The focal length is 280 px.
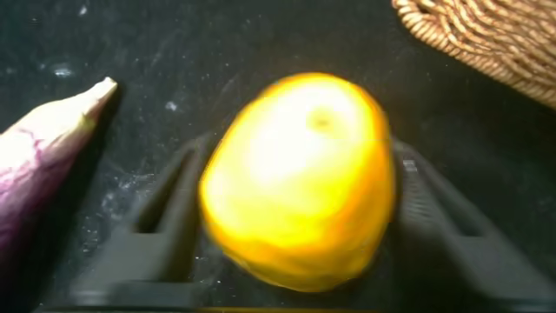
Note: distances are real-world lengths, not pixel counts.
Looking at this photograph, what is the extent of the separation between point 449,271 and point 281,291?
0.260 ft

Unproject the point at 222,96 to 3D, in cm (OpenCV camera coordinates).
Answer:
(-2.7, -3.1, 14.2)

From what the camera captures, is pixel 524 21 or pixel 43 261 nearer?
pixel 524 21

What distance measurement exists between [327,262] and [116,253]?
0.058 m

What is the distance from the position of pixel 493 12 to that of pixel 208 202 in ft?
0.412

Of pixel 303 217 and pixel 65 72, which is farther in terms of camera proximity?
pixel 65 72

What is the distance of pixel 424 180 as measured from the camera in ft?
0.318

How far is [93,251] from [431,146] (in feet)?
0.567

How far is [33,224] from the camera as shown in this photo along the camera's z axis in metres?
0.130

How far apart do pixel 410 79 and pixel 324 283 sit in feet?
0.336

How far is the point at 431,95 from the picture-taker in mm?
134

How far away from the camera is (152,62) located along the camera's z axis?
147 millimetres

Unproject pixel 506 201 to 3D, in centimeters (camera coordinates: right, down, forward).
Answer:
(10.5, 1.9, 12.7)

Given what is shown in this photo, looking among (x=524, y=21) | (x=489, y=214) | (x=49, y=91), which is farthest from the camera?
(x=49, y=91)

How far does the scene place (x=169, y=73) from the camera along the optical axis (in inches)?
5.73

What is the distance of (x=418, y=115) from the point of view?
13.3 cm

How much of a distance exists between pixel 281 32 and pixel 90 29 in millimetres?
104

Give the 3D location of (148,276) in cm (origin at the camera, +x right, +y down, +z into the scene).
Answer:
(-3.0, 2.8, 6.6)

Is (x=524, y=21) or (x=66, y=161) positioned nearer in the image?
(x=524, y=21)

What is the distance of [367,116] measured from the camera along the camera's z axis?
0.271ft

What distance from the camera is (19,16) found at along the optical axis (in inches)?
6.14

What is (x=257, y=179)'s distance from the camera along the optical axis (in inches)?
3.15

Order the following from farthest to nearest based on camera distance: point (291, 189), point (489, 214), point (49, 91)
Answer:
point (49, 91)
point (489, 214)
point (291, 189)
